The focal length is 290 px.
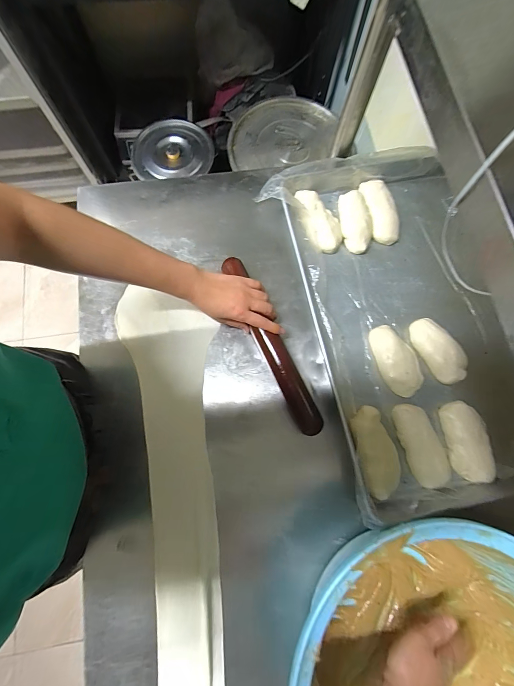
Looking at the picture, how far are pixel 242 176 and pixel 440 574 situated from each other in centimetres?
75.7

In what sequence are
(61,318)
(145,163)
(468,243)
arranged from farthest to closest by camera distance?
1. (61,318)
2. (145,163)
3. (468,243)

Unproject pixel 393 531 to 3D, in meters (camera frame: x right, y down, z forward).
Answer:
(0.153, 0.211, 0.326)

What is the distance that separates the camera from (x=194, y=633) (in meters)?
0.396

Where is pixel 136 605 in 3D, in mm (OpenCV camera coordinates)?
(-171, 374, 415)

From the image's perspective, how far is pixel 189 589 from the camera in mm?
415

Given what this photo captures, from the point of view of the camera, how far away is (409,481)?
46.3 cm

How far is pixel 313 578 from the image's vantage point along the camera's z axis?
1.382 ft

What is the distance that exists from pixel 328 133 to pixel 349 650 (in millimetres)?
1413

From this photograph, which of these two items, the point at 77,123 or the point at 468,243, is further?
the point at 77,123

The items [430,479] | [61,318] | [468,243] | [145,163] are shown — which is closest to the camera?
[430,479]

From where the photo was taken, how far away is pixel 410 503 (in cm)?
42.6

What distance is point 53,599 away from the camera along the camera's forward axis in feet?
3.632

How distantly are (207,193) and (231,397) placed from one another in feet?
1.335

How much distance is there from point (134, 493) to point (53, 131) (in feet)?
4.571

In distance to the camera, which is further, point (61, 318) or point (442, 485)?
point (61, 318)

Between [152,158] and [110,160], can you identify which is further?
[110,160]

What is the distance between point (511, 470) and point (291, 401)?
0.364m

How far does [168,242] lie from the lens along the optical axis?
0.557 metres

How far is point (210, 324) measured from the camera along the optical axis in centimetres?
51.3

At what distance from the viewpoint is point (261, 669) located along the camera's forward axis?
0.402 meters

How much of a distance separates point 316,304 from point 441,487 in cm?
34.6

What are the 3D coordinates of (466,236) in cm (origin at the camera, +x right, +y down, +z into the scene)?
(36.4, -18.5, 50.5)
